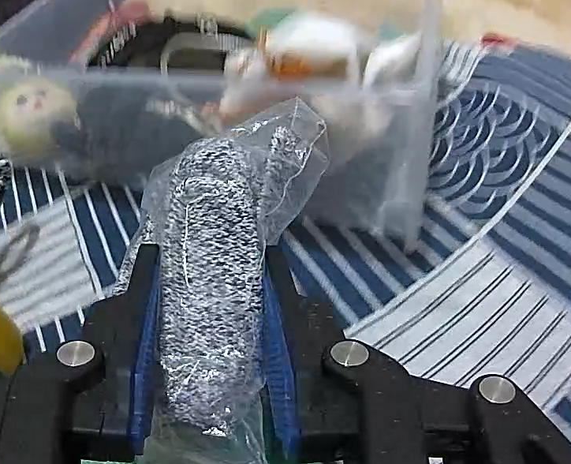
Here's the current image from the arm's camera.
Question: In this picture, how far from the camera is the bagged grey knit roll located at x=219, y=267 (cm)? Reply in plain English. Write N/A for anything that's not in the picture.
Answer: Estimated at 11.4 centimetres.

